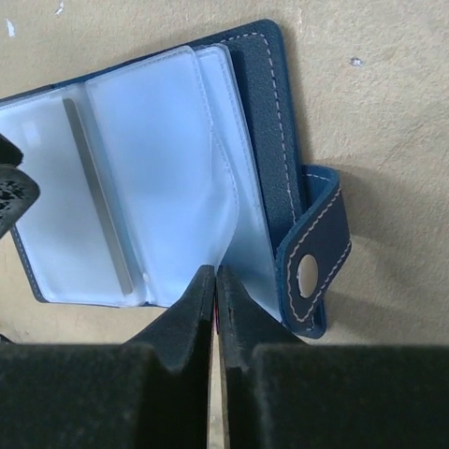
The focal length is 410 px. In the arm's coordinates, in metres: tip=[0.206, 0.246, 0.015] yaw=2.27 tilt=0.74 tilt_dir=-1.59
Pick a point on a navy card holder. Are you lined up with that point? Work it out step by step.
Navy card holder: at (156, 142)
Going straight down, the gripper lands at: (230, 262)
Offset right in the image: about -0.025 m
Offset up in the image: about 0.045 m
Image right, in the arm's axes = (cos(yaw), sin(yaw)) = (cos(2.27), sin(2.27)) = (-0.644, 0.765)
Image up, in the arm's axes = (-sin(yaw), cos(yaw)) = (-0.765, -0.644)
Move = offset right * image right + offset up * image up = -0.025 * (-0.644, 0.765) + 0.045 * (-0.765, -0.644) = (-0.018, -0.048) m
New position = tip + move = (0.206, 0.246) + (-0.018, -0.048) = (0.188, 0.198) m
Distance to move = sqrt((-0.018)^2 + (-0.048)^2) = 0.051 m
Lined up (within 0.02 m)? 0.051 >= 0.02, so no
